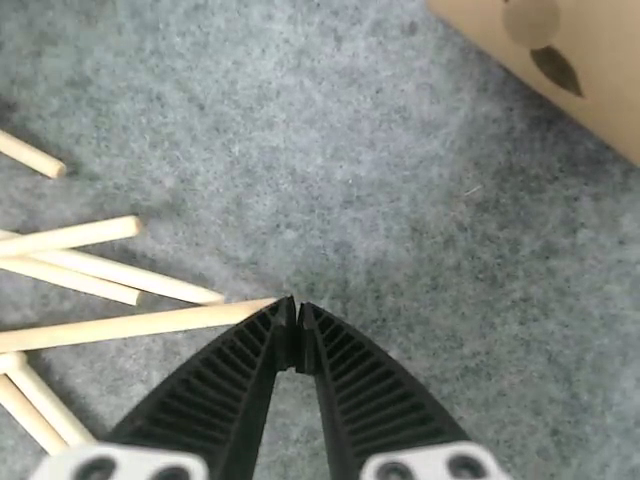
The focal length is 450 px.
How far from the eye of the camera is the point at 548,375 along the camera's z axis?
0.433 ft

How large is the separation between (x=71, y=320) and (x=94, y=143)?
0.181ft

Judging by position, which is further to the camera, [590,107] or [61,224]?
[61,224]

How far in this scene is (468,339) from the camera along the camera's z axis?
0.439 ft

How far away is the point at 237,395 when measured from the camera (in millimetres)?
90

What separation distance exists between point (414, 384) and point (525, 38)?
0.08m

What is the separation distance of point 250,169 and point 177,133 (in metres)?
0.03

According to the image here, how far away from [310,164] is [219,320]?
0.179 ft

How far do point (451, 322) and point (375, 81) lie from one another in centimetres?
7.8

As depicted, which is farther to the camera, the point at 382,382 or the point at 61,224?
the point at 61,224

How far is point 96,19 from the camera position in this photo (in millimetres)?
146

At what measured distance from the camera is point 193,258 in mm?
138

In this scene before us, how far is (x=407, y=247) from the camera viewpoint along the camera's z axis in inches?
5.36

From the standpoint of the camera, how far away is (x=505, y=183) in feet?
0.45

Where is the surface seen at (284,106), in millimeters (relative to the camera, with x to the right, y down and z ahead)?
(-14, -42, 142)

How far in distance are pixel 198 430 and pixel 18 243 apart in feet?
0.29

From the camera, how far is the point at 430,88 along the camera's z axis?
14.1 centimetres

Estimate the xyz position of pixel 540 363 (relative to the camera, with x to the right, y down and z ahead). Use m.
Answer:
(0.062, 0.036, 0.133)

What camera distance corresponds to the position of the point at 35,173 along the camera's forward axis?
141 mm

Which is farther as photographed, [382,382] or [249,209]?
[249,209]

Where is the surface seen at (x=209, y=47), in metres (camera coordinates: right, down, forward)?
(-0.038, -0.062, 0.145)
